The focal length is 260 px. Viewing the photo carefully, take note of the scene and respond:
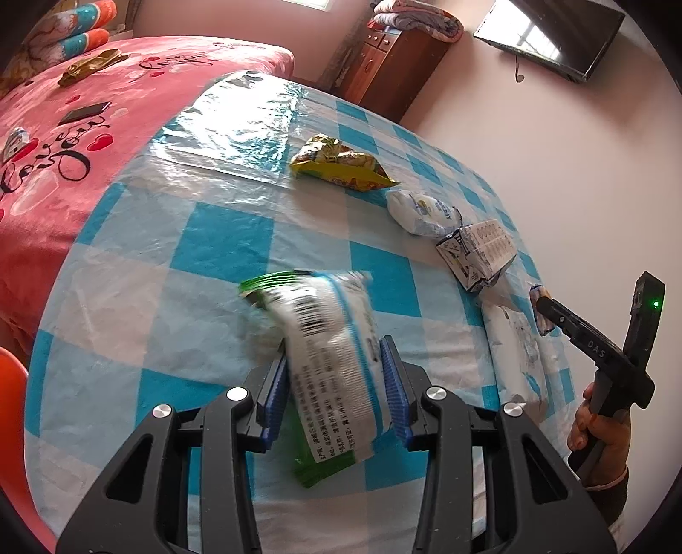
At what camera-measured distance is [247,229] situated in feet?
0.519

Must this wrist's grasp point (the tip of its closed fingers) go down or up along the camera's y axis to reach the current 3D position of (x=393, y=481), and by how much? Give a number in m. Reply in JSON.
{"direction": "down", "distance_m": 0.078}

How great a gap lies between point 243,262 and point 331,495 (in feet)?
0.448

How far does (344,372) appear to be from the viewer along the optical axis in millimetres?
101

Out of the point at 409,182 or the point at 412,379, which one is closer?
the point at 412,379

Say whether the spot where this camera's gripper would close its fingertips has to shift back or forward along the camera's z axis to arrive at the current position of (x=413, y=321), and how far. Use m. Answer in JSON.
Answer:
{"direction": "forward", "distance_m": 0.049}

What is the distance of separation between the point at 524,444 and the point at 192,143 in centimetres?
27.5

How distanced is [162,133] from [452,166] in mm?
476

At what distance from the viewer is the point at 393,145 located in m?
0.354

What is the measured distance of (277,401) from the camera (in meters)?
0.082

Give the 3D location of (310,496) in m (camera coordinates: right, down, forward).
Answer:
(-0.013, 0.103, 0.092)

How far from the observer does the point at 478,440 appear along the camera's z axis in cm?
6.2

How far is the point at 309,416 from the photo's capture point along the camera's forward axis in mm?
94

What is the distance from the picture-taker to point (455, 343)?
0.187 metres

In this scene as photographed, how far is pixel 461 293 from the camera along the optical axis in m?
0.224

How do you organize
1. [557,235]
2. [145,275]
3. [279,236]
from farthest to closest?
[557,235] → [279,236] → [145,275]

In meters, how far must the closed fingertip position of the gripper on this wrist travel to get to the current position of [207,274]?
0.080

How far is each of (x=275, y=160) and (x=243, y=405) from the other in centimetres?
20.1

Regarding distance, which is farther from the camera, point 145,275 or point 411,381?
point 145,275

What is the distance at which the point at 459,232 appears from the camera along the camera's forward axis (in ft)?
0.722

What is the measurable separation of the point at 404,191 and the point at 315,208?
0.092 metres

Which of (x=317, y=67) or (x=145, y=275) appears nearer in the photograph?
(x=145, y=275)

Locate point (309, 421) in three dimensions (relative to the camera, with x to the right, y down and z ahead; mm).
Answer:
(-11, 57, 93)

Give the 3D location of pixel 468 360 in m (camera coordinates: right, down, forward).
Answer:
(0.106, 0.066, 0.184)

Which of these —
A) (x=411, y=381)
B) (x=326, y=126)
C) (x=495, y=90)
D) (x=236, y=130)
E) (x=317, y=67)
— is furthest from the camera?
(x=317, y=67)

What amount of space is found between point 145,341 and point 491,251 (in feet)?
0.954

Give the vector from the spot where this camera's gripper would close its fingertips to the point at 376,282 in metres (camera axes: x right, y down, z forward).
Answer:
(0.028, -0.032, 0.053)
